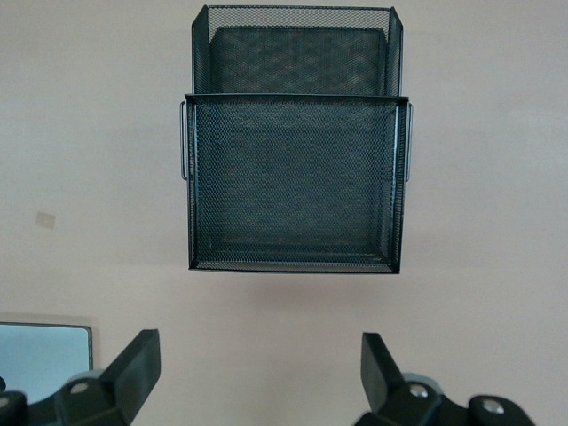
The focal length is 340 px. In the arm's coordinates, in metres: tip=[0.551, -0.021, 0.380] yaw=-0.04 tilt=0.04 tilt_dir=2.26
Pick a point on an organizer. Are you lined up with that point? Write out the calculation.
Organizer: at (296, 150)
Where the gripper would land: (283, 231)
Offset right in the picture ≈ 0.021 m
Offset up in the picture ≈ 0.126 m
Picture right, in the arm's axes = (cos(yaw), sin(yaw)) = (cos(-0.04), sin(-0.04)) = (0.999, -0.040)
Picture up, in the arm's axes = (-sin(yaw), cos(yaw)) = (0.040, 0.999)
Move = offset right × picture right + offset up × picture up = 0.021 × (0.999, -0.040) + 0.126 × (0.040, 0.999) = (0.026, 0.125) m
New position = tip + move = (0.551, -0.021) + (0.026, 0.125) = (0.577, 0.104) m
Length of the move = √(0.026² + 0.125²) = 0.128 m
Lined up (within 0.02 m)? 0.128 ≥ 0.02, so no
